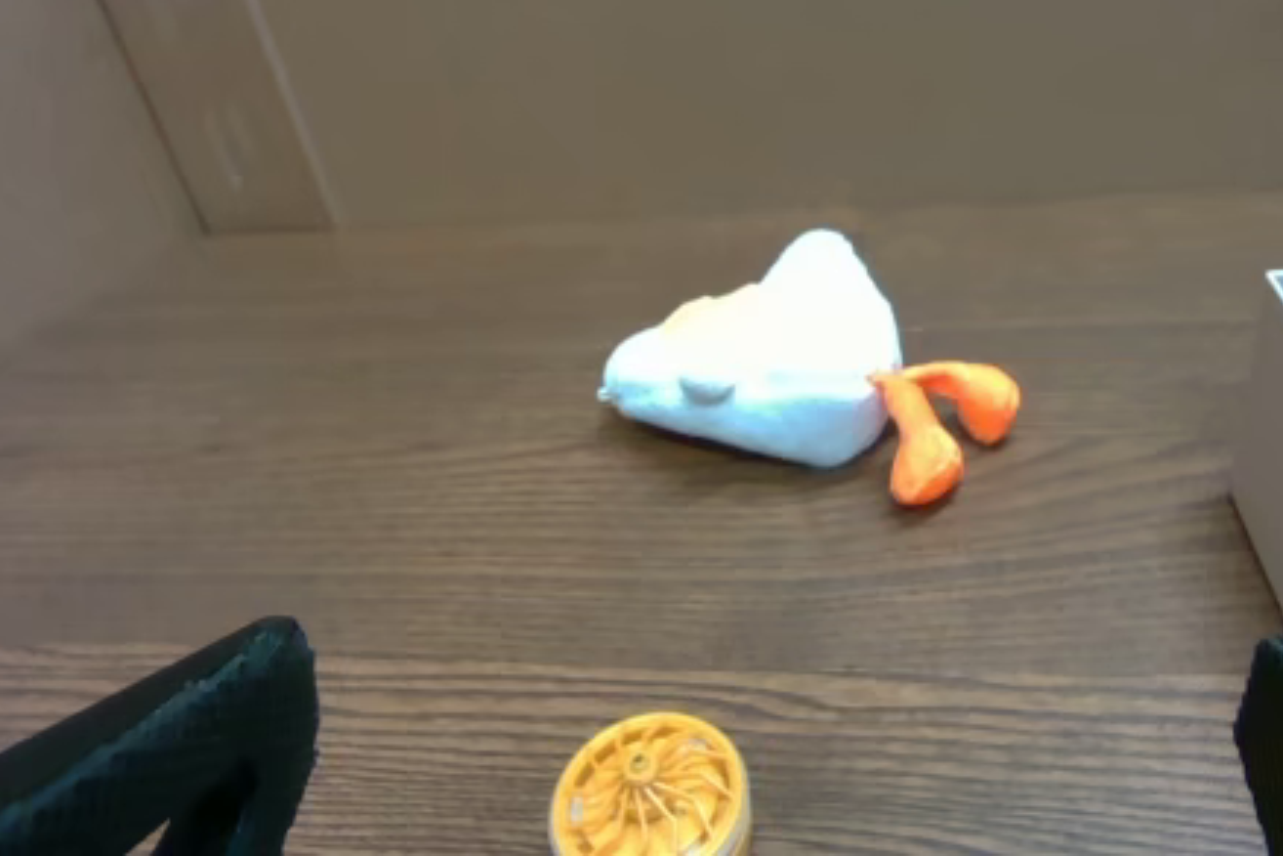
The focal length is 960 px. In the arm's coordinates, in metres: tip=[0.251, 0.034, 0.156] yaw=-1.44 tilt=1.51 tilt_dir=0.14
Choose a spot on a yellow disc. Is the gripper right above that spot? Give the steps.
Yellow disc: at (654, 781)
Where the gripper would land: below the image
Gap right in the image ≈ -0.047 m
Gap up in the image ≈ 0.090 m
Image right, in the arm's axes = (cos(yaw), sin(yaw)) = (cos(-1.44), sin(-1.44)) = (0.130, -0.991)
Image up, in the arm's axes = (-sin(yaw), cos(yaw)) = (0.991, 0.130)
Move = gap right · image right + gap up · image up = -0.047 · (0.130, -0.991) + 0.090 · (0.991, 0.130) = (0.083, 0.058) m
Target = tip + move = (0.251, 0.034) + (0.083, 0.058) = (0.334, 0.092) m
Length of the move = √(0.083² + 0.058²) = 0.101 m
Lined up (within 0.02 m)? 0.101 ≥ 0.02, so no
